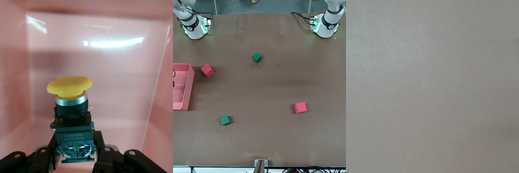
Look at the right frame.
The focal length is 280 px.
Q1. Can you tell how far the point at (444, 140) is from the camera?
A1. 64.8 centimetres

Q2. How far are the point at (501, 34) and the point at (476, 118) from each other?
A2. 19.7 centimetres

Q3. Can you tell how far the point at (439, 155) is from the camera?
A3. 65.3 centimetres

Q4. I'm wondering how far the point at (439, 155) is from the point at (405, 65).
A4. 22.6 centimetres

